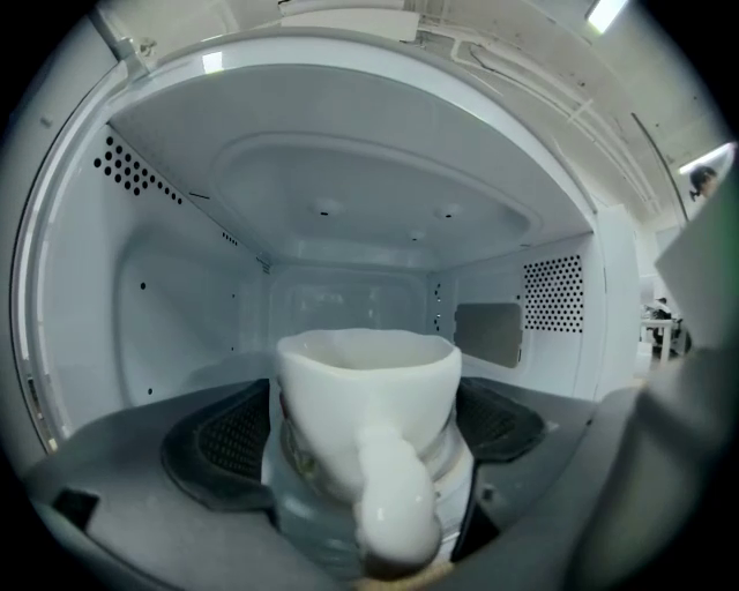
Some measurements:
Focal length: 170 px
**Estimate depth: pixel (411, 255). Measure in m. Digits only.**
0.233

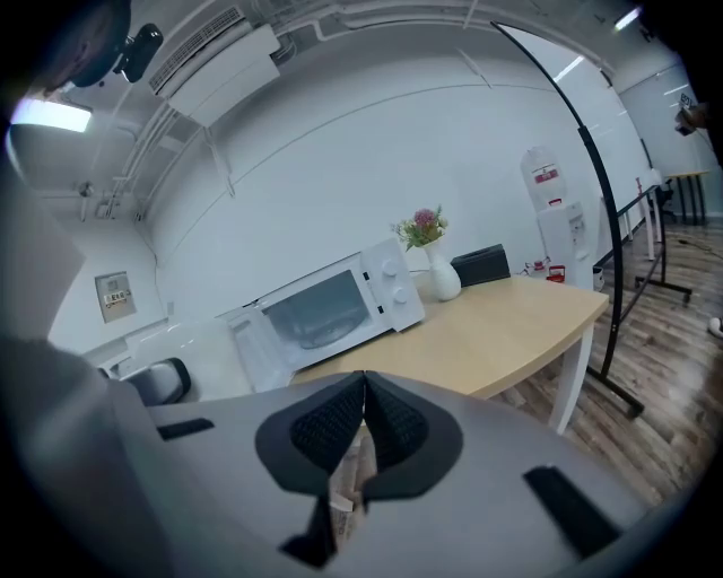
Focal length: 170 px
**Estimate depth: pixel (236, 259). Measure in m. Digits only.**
1.342

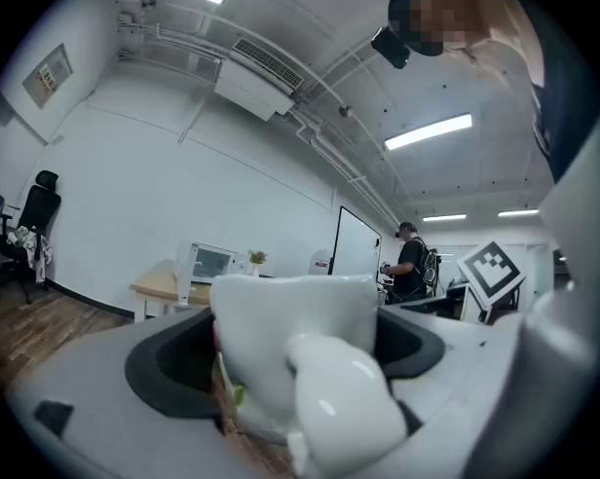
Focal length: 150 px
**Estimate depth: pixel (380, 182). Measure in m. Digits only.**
3.638

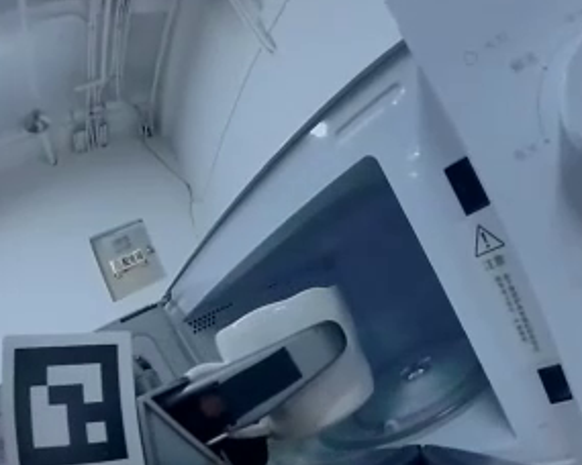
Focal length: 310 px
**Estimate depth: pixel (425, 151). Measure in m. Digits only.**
0.125

